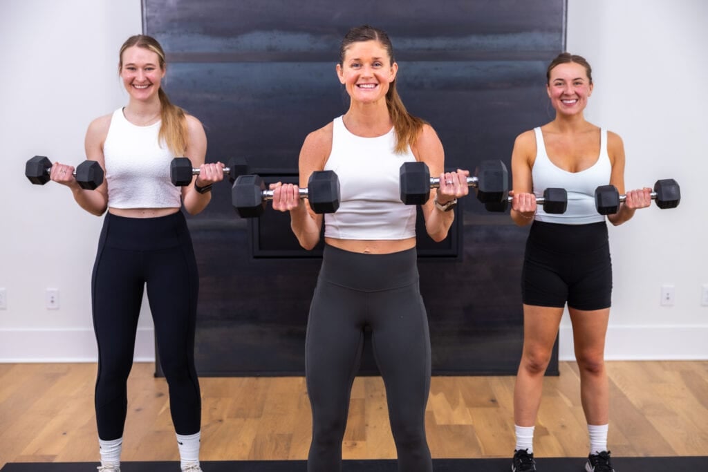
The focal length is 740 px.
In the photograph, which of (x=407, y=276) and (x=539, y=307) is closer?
(x=407, y=276)

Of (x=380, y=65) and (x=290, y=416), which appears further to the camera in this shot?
(x=290, y=416)

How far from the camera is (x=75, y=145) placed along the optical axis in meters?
3.64

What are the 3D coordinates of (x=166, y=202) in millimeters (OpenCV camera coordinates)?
(-601, -108, 2379)

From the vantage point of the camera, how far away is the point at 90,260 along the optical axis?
3754mm

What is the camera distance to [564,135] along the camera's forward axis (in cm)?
246

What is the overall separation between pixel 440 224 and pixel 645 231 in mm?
2137

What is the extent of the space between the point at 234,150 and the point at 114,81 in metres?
0.70

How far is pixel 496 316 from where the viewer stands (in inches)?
142

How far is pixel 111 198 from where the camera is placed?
2387 mm

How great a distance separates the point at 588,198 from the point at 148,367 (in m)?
2.38

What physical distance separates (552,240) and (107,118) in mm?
1505

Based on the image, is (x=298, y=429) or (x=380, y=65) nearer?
(x=380, y=65)

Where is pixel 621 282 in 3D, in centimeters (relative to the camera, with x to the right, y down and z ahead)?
(136, 24, 377)

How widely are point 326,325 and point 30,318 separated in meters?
2.45

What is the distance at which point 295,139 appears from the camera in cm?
352

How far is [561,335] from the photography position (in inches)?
149

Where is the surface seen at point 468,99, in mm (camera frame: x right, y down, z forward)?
(539, -642, 3502)

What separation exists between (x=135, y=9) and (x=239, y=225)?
3.78 ft

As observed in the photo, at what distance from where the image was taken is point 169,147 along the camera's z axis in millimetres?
2363

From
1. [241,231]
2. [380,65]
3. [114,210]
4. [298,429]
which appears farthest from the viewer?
[241,231]

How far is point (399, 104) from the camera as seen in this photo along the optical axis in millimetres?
2027

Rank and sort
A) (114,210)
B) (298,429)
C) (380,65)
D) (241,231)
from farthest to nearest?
(241,231) → (298,429) → (114,210) → (380,65)
